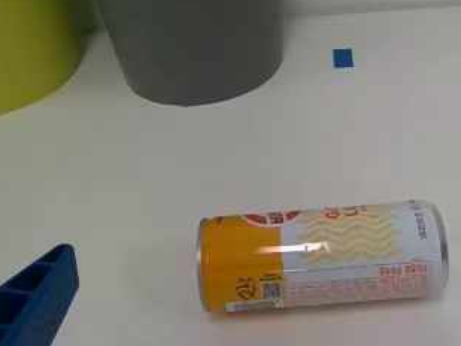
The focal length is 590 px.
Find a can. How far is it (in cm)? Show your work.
Location: (322, 257)
Edges: (198, 267), (447, 247)
Span in the image = √((447 − 198)² + (267 − 247)²) = 250 px
Actual span ≈ 13.2 cm
Distance = focal length × actual span ÷ span in the image = 590 × 13.2 ÷ 250 = 31.2 cm
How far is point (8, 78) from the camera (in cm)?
52.2
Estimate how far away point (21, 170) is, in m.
0.462
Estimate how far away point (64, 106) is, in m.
0.540
